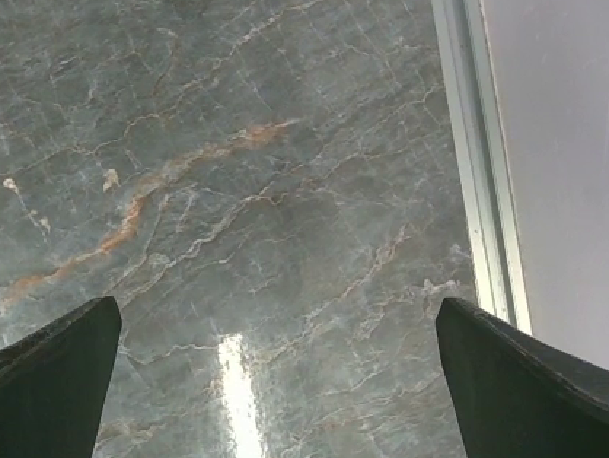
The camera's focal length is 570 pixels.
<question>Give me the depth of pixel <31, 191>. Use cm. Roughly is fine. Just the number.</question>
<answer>27</answer>
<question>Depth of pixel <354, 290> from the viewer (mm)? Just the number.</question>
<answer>306</answer>
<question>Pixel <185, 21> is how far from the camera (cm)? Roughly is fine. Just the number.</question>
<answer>29</answer>
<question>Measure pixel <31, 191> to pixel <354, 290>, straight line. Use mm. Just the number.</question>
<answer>172</answer>
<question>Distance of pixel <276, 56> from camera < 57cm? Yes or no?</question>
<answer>Yes</answer>
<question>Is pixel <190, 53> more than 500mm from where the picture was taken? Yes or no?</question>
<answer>No</answer>
